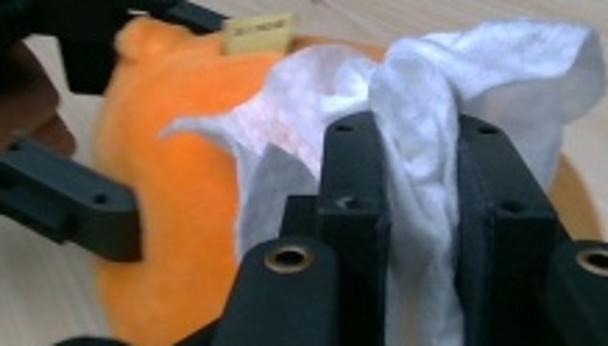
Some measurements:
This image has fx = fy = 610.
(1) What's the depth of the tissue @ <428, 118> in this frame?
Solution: 9.2 cm
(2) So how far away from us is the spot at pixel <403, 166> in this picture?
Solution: 8.9 cm
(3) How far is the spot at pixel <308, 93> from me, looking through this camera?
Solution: 11.0 cm
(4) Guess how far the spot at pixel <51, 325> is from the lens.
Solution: 26.3 cm
